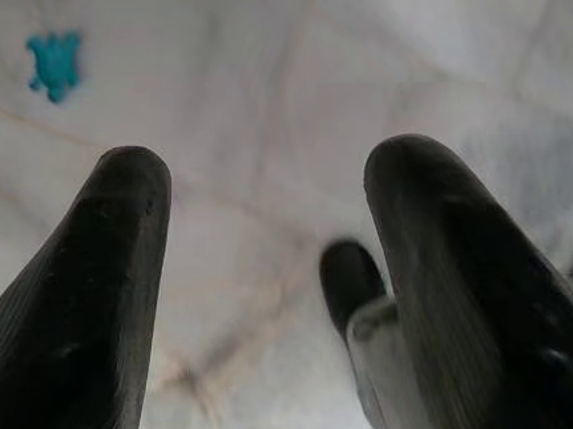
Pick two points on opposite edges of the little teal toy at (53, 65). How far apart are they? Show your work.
Actual size ≈ 9.4 cm
Edge pixels: (53, 33), (53, 102)
Size in pixels = 102 − 33 = 69 px
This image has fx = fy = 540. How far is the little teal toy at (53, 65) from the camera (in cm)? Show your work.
Distance = focal length × actual size ÷ size in pixels = 540 × 9.4 ÷ 69 = 73.6 cm
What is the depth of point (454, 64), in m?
0.66
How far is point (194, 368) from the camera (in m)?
0.66
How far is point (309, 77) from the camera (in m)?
0.68
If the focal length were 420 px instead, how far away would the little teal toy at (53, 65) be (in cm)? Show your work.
Distance = focal length × actual size ÷ size in pixels = 420 × 9.4 ÷ 69 = 57.2 cm
